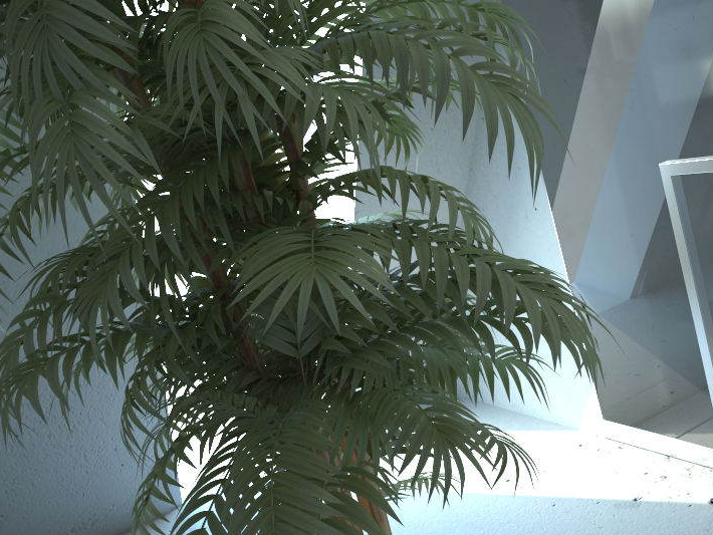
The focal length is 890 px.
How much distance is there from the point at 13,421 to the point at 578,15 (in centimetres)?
188

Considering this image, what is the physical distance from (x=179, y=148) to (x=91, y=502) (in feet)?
6.72

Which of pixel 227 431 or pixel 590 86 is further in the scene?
pixel 590 86

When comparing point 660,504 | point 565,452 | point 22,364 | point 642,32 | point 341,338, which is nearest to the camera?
point 22,364

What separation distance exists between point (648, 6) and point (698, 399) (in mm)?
1016

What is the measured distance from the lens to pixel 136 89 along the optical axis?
1.25 meters

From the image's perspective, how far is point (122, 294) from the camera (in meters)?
1.14

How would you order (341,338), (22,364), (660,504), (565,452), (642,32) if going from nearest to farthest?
1. (22,364)
2. (341,338)
3. (642,32)
4. (660,504)
5. (565,452)

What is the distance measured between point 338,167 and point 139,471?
3.94ft

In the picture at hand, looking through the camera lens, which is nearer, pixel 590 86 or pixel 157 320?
pixel 157 320

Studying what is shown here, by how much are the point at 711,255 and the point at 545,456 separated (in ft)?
2.94

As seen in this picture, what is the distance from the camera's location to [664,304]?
2321mm

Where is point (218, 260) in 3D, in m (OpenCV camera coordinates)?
(-0.18, -0.01, 1.17)

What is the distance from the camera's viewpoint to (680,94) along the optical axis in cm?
205

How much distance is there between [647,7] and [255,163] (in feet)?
4.03

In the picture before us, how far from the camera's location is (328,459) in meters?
1.27

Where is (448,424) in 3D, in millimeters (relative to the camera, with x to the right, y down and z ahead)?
(108, 185, 1046)

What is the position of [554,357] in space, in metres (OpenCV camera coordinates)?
(0.24, 0.11, 1.08)

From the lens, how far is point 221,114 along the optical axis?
85 centimetres

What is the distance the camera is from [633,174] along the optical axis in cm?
227

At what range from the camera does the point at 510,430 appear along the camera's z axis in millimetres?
3000

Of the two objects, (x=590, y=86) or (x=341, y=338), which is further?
(x=590, y=86)

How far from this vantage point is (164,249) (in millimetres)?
1165
